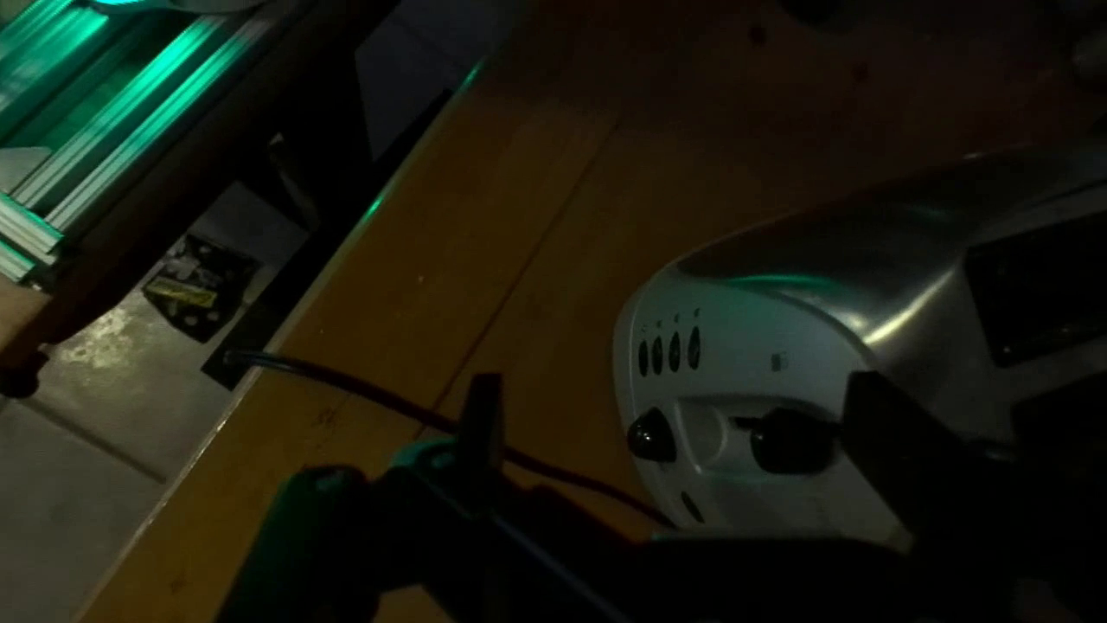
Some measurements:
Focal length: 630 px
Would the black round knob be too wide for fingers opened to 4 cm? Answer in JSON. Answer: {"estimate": false}
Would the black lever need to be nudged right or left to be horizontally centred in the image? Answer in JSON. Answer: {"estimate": "left"}
